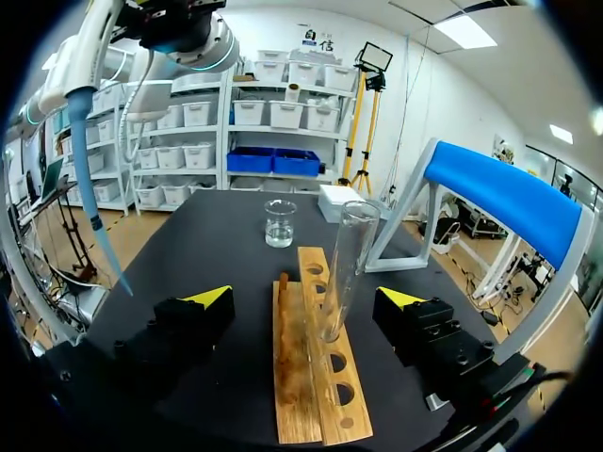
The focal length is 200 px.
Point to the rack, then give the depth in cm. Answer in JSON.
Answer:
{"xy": [316, 378], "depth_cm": 11.7}

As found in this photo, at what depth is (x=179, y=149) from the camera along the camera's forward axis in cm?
156.3

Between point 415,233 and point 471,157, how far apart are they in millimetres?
2364

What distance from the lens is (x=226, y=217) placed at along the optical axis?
497 mm

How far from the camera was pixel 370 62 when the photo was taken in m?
1.196

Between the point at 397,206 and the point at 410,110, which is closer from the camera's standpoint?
the point at 397,206

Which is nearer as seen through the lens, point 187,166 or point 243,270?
point 243,270

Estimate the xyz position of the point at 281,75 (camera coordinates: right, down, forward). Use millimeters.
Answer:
(-221, -1306, 1445)

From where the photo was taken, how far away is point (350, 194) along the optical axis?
0.565m

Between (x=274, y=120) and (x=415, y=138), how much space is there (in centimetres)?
191.6

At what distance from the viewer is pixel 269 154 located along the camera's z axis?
80.32 inches

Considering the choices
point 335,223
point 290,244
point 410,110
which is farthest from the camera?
point 410,110

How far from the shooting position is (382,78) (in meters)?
1.410

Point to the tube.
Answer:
(341, 273)

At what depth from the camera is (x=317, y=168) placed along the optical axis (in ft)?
5.782

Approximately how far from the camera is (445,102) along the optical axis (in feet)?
6.548

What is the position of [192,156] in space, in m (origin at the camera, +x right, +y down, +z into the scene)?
(-1.061, -0.596, 1.586)

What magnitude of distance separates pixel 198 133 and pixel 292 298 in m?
2.329

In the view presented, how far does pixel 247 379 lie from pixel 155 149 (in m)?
2.189
